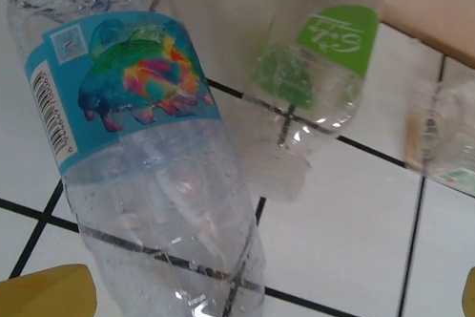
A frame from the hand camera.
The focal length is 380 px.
**With pixel x increasing to the right, is the green-labelled bottle near [319, 59]'s x-coordinate minus the image centre's x positive or negative?**
positive

**If the photo were rotated 90 degrees clockwise, which would be further right: the green-labelled bottle near [319, 59] or the blue-labelled bottle near [132, 154]?**
the green-labelled bottle

**If something were placed exactly halfway between the green-labelled bottle near [319, 59] and the blue-labelled bottle near [132, 154], would it appear to the left of the green-labelled bottle near [319, 59]?**
yes

